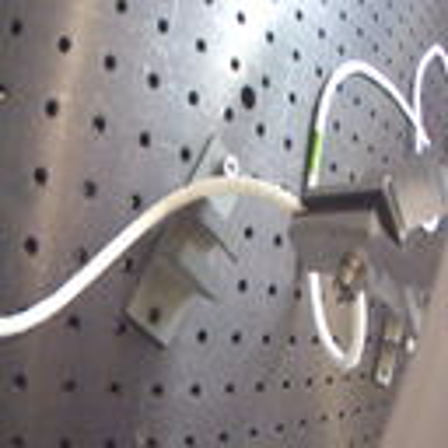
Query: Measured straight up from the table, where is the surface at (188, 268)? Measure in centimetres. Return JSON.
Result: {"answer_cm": 2.8}
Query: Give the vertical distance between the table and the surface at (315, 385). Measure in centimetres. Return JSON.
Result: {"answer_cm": 0.0}
